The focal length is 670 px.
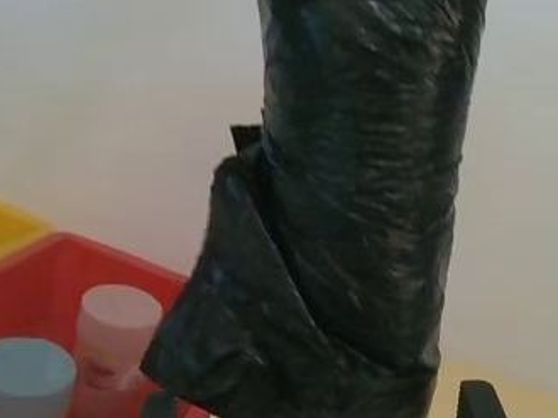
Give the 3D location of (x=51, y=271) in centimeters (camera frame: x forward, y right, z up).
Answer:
(49.9, -17.0, -4.7)

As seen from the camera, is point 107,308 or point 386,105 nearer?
point 386,105

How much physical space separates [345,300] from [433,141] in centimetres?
3.9

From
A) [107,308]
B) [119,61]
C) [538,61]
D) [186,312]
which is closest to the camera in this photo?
[186,312]

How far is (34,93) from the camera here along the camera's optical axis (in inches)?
22.51

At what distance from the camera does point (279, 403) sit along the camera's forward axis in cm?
15.4

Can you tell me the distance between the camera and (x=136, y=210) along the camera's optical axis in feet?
1.896

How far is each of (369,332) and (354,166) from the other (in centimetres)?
3.7

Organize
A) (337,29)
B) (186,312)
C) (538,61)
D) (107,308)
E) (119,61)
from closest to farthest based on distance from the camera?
1. (337,29)
2. (186,312)
3. (107,308)
4. (538,61)
5. (119,61)

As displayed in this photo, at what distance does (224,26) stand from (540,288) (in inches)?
12.62

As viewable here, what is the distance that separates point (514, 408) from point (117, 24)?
1.405ft

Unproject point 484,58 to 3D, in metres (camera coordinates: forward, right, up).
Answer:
(0.491, 0.149, 0.109)

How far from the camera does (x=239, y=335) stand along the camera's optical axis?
15.4 cm

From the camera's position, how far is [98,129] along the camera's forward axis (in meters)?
0.567

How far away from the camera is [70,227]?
596 mm

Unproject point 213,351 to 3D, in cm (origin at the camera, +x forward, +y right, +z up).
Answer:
(15.6, -1.5, -3.4)

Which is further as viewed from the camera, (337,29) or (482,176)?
(482,176)

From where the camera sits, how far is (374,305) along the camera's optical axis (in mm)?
145

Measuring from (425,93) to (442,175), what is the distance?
0.018m

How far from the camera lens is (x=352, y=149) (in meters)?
0.139

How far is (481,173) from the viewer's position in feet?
1.673

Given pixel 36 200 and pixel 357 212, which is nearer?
pixel 357 212

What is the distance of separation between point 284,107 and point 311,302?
0.141 ft
